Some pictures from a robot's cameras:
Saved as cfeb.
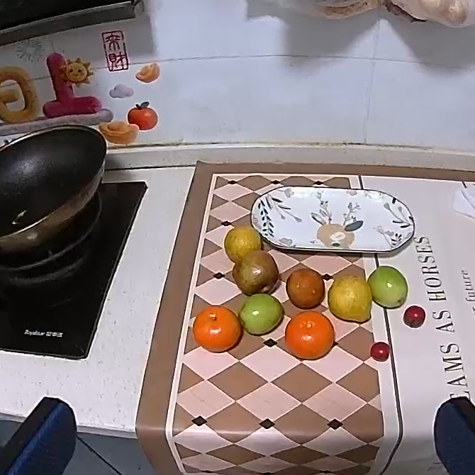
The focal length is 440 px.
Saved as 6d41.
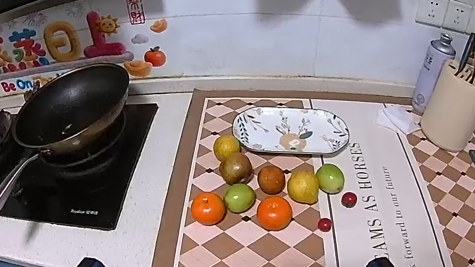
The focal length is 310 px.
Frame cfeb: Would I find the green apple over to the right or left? right
